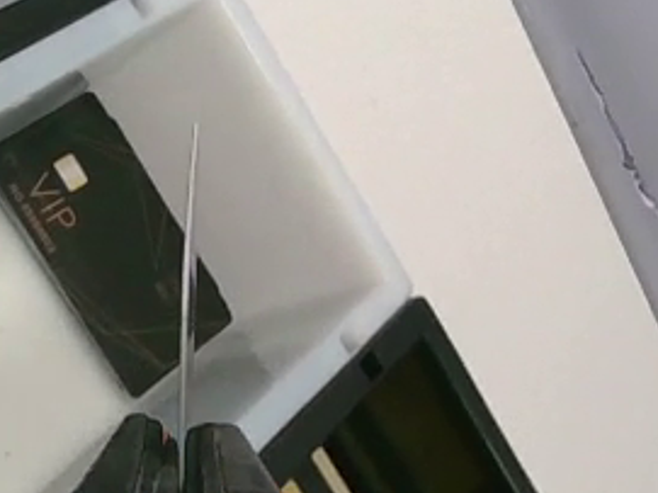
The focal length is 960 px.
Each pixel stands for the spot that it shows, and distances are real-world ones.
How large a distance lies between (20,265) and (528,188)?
0.923ft

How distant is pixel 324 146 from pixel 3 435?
0.132 m

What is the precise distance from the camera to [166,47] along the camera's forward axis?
11.60 inches

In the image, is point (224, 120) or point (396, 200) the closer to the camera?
point (224, 120)

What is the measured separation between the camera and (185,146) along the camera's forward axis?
315mm

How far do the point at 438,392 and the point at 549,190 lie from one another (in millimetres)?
222

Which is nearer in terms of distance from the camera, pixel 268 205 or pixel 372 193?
pixel 268 205

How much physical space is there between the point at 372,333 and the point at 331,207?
40 millimetres

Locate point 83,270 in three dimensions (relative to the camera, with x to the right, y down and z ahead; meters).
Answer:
(-0.081, 0.008, 0.309)

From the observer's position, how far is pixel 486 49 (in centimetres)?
50.0

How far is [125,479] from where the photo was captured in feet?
0.346

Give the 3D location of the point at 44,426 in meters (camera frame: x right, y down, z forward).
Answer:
(-0.090, 0.057, 0.291)

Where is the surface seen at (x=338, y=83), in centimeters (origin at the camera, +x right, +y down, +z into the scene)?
(0.3, -7.0, 42.2)

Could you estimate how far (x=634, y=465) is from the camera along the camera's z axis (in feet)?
1.647

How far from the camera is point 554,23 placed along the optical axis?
0.548 m

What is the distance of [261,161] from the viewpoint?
0.298 m

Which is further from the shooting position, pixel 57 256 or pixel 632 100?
pixel 632 100

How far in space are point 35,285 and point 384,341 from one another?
11.3 cm

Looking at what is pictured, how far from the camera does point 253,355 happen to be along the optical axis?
0.978 ft

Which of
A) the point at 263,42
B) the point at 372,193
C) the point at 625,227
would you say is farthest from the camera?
the point at 625,227

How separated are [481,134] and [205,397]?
9.50 inches

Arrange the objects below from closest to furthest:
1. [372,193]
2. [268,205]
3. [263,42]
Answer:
1. [263,42]
2. [268,205]
3. [372,193]

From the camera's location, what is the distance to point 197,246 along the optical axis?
13.28 inches
